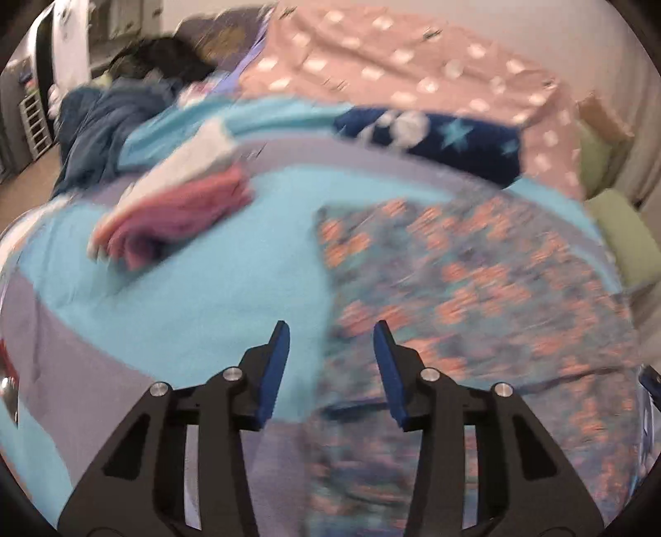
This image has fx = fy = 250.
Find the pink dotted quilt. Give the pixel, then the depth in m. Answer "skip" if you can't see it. (413, 74), 0.669 m
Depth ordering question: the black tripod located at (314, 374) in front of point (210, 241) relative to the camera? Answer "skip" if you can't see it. skip
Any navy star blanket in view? yes
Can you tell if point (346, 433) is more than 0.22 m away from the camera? no
